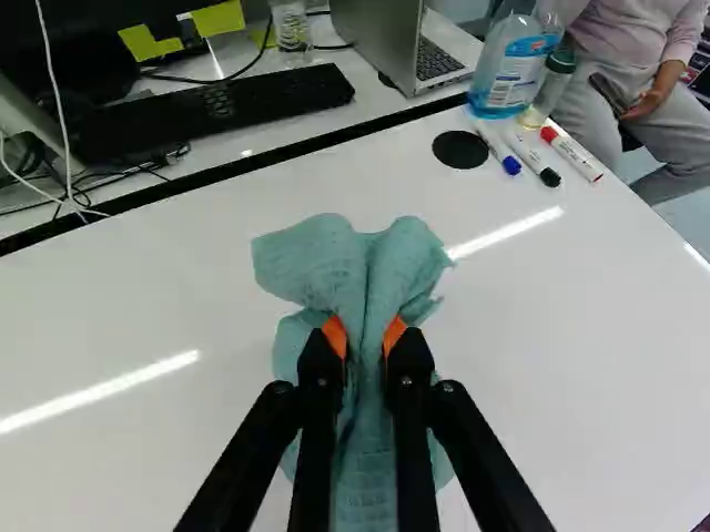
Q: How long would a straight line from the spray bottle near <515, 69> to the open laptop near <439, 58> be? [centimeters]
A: I'd say 18.2 cm.
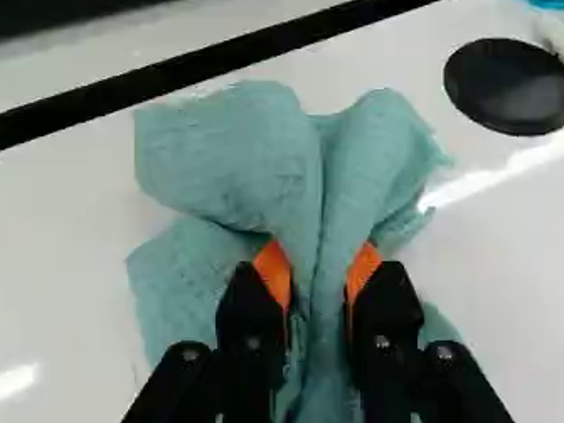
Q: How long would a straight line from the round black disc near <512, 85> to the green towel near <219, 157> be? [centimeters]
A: I'd say 20.6 cm.
